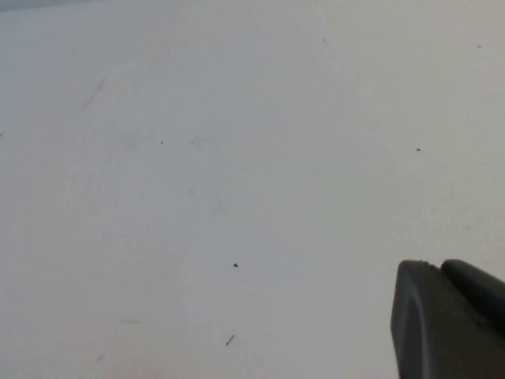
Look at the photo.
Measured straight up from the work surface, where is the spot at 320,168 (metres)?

Its height is 0.000m.

